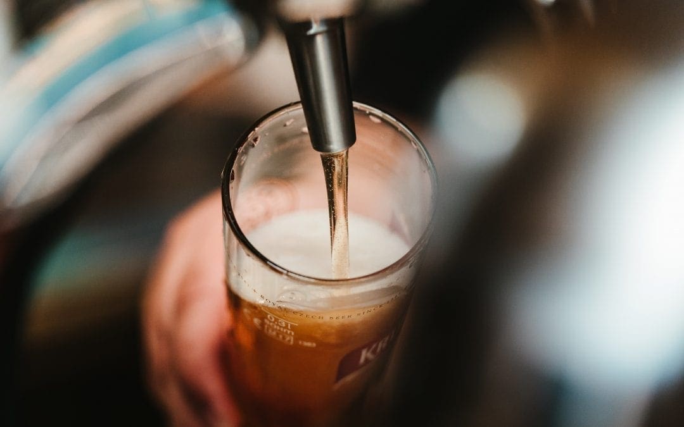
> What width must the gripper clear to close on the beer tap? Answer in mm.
Something like 16 millimetres.
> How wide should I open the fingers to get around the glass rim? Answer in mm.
About 74 millimetres, judging by the image.
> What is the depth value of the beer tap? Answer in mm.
That's 273 millimetres.
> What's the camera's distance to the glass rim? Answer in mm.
296 millimetres from the camera.
